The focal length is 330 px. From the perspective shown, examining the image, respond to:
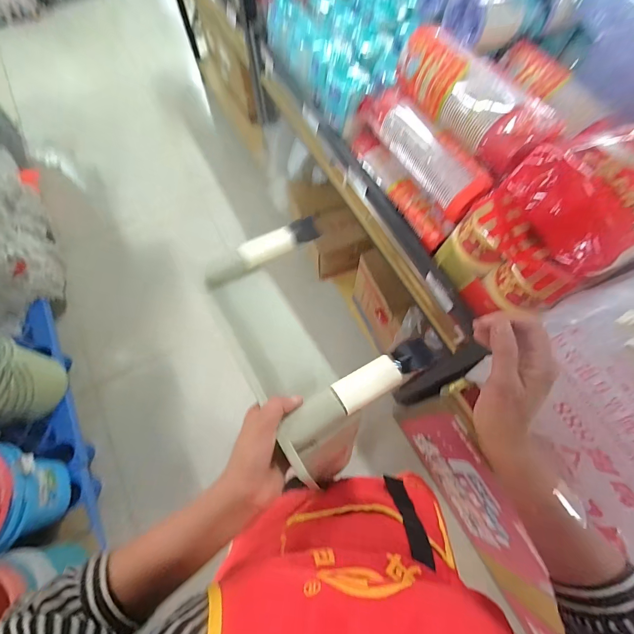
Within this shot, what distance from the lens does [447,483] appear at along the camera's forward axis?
116.9cm

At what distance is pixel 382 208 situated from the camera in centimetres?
84.0

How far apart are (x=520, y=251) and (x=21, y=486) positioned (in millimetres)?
1443

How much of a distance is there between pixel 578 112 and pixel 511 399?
972 mm

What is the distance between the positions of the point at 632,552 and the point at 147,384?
1.719m

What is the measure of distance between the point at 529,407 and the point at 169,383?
1.654 metres

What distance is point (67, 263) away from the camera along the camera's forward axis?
1.725 m

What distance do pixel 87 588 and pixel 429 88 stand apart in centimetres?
97.2

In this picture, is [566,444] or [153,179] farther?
[153,179]

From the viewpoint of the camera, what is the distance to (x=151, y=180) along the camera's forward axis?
1.957 m

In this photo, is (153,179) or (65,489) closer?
(65,489)

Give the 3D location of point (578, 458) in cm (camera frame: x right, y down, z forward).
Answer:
(39.3, 21.3, 48.9)

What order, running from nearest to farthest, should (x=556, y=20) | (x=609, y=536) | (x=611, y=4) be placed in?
(x=609, y=536)
(x=611, y=4)
(x=556, y=20)

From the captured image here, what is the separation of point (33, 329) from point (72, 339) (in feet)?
0.522

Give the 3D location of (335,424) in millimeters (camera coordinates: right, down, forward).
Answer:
(19, 111, 335)

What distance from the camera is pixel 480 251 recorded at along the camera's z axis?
0.643 metres

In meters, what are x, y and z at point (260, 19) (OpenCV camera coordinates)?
(-0.182, -0.966, 1.057)

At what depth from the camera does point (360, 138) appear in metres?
0.886

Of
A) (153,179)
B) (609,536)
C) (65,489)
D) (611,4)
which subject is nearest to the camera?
(609,536)

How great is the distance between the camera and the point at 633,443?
417mm

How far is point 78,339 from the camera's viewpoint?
161.6cm

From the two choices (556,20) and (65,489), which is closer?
(556,20)

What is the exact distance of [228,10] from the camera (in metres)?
1.152
